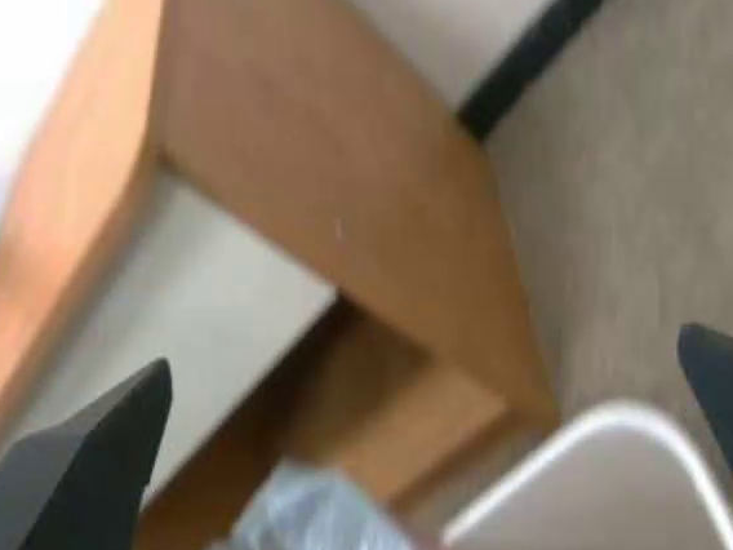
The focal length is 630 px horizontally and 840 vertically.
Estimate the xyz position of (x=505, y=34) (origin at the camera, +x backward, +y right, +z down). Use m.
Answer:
(-0.739, 0.164, -0.212)

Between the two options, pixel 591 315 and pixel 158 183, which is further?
pixel 591 315

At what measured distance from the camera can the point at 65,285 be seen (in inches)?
15.41

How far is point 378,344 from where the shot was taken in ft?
2.43

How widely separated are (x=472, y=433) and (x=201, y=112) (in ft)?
1.12

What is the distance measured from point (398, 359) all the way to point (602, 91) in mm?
318

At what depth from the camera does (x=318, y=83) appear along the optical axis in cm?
54.9

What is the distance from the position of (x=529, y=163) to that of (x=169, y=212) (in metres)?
0.48

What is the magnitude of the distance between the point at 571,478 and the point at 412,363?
380 millimetres

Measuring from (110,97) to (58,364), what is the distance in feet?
0.49

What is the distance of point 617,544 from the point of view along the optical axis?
0.35 meters

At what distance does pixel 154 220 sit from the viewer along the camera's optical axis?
0.39 metres

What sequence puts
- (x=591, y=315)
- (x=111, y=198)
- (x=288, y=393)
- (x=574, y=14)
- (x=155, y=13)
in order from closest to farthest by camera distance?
(x=111, y=198) → (x=155, y=13) → (x=591, y=315) → (x=574, y=14) → (x=288, y=393)

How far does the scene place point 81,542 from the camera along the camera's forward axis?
9.0 cm

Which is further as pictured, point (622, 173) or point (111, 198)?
point (622, 173)

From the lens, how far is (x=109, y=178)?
1.263 feet

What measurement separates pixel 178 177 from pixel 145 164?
2.4 centimetres

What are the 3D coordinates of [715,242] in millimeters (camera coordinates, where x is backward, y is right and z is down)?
(-551, 311, -22)

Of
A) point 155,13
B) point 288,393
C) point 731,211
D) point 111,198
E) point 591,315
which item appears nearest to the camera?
point 111,198

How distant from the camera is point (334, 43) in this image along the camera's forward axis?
0.62 metres

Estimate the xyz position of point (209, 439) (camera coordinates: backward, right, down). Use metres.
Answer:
(-0.782, -0.194, 0.153)

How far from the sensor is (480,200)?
0.72m
